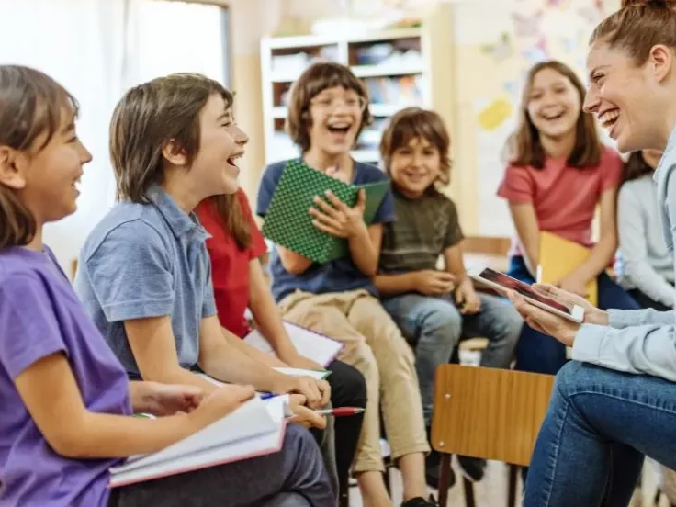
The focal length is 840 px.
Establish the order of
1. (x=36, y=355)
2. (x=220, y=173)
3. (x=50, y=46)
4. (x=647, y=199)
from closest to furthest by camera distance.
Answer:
1. (x=36, y=355)
2. (x=220, y=173)
3. (x=647, y=199)
4. (x=50, y=46)

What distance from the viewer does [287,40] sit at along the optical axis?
4.72 meters

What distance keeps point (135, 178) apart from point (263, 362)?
0.46 m

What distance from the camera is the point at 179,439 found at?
1.14 meters

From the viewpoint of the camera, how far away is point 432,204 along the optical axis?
2.57 m

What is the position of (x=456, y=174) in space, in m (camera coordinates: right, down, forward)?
(0.64, -0.43, 4.56)

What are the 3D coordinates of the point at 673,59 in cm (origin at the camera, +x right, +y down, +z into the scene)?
(52, -30, 129)

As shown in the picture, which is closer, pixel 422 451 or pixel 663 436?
pixel 663 436

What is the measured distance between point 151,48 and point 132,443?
383 cm

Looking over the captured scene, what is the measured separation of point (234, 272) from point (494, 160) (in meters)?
2.78

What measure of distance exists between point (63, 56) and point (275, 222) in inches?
89.7

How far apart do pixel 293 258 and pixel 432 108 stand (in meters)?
2.28

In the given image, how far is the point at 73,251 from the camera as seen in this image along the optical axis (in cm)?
409

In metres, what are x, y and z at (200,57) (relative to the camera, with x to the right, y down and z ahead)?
(-0.80, -1.15, 4.98)

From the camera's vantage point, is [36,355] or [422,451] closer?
[36,355]

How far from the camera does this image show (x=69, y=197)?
3.86 feet

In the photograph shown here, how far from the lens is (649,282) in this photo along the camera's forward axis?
7.62 feet

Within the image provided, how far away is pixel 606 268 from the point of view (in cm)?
252

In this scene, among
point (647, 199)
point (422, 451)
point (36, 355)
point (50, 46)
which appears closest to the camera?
point (36, 355)

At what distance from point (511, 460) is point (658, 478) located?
730 mm

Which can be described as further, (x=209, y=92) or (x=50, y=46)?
(x=50, y=46)

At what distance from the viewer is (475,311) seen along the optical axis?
2491mm

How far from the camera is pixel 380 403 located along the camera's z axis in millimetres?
2125
